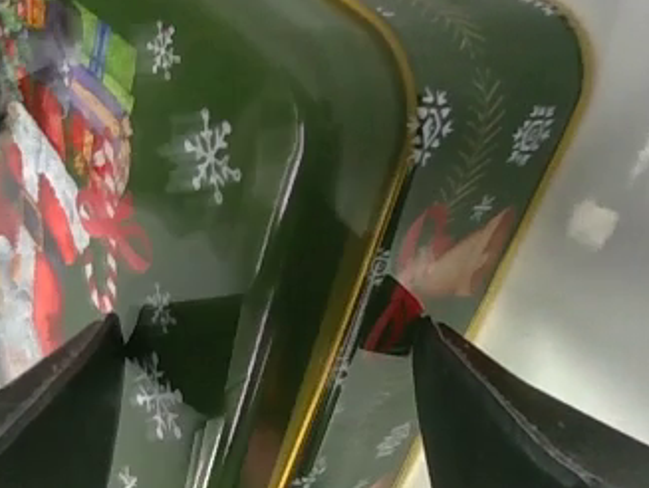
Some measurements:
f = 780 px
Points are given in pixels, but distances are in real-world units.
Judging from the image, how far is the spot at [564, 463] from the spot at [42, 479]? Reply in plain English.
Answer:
About 6.2 centimetres apart.
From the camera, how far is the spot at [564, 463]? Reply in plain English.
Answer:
I'd say 8.3 centimetres.
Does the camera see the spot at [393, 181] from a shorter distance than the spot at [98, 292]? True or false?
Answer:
True
